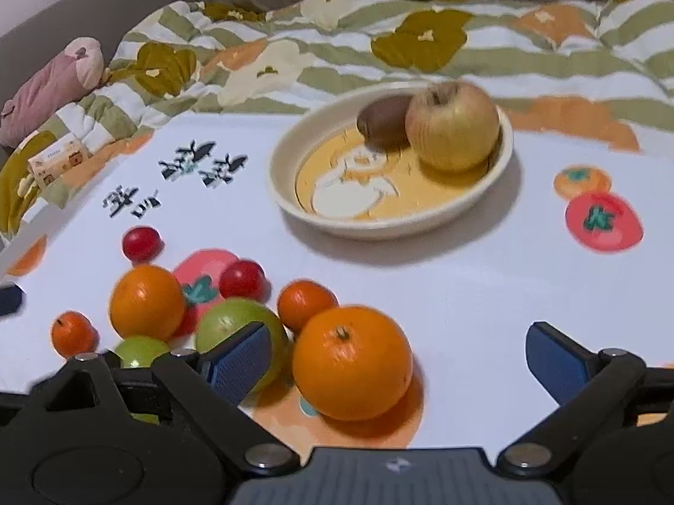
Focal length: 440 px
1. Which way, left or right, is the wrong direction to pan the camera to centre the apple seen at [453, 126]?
Left
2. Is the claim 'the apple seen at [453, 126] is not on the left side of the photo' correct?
Yes
